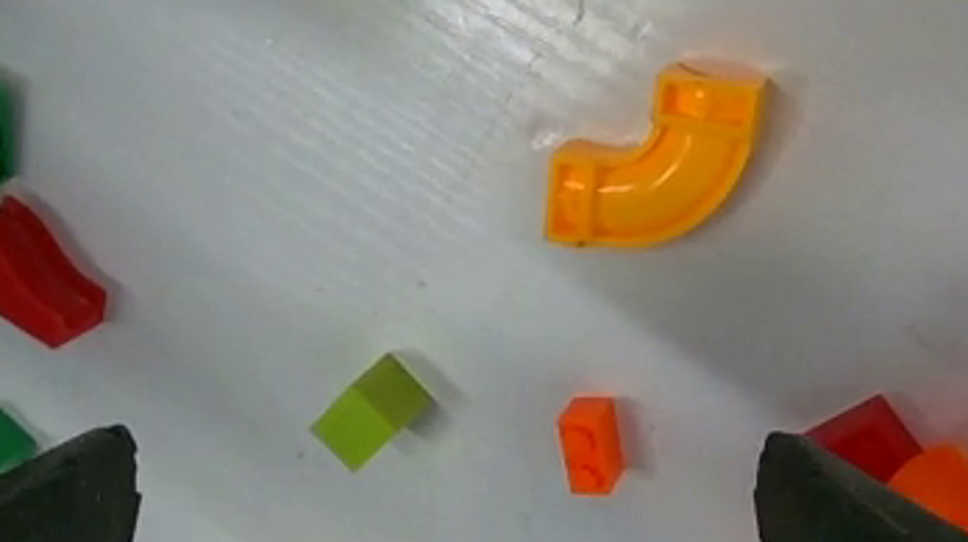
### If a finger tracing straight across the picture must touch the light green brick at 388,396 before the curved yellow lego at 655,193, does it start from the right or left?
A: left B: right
A

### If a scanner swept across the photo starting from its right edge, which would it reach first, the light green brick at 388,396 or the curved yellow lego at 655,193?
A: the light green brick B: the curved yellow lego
B

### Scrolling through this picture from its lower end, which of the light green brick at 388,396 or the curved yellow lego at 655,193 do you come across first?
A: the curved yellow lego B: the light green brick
B

